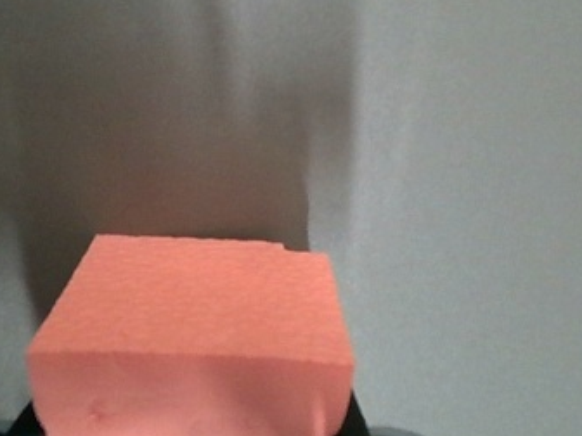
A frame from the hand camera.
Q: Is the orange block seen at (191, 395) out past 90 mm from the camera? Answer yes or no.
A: Yes
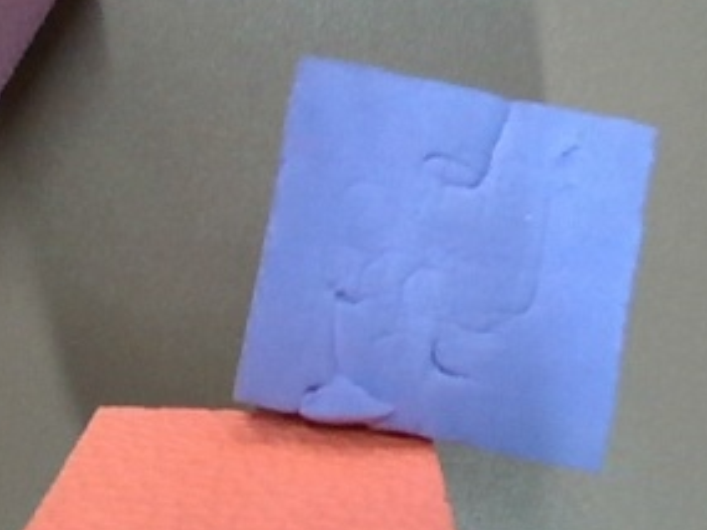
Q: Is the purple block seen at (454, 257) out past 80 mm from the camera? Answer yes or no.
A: Yes
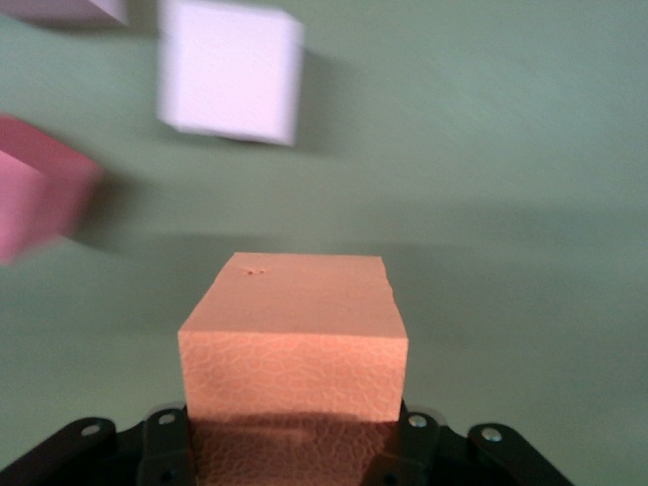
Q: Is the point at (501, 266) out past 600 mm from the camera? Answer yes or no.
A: No
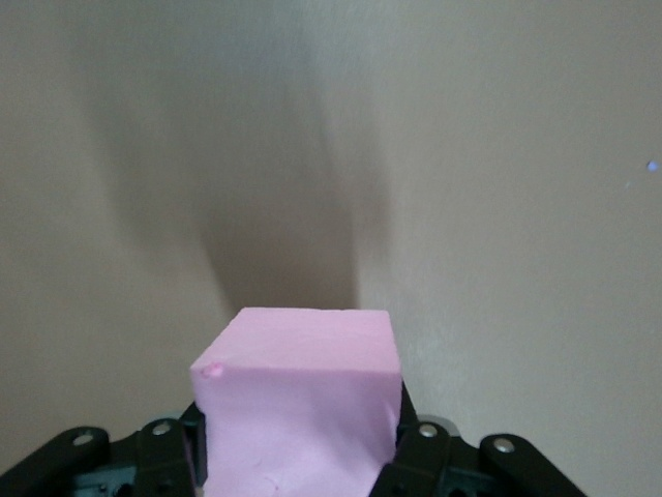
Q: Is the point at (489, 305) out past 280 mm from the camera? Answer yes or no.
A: No
